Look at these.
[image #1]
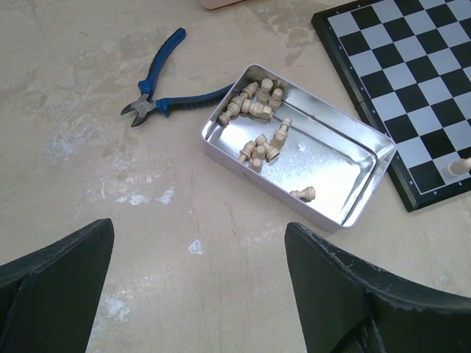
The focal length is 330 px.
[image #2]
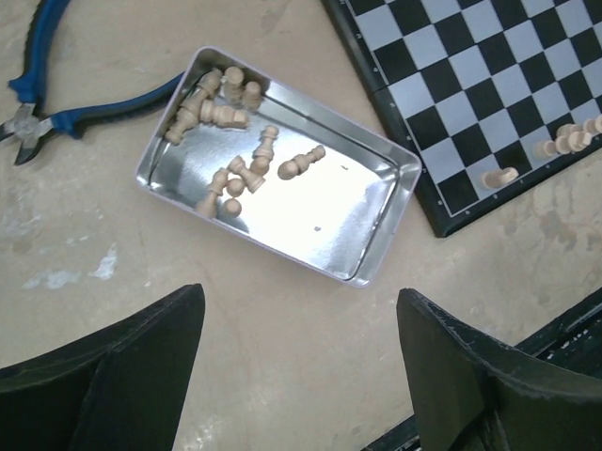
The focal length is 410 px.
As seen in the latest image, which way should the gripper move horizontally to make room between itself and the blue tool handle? right
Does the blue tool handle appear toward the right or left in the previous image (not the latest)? left
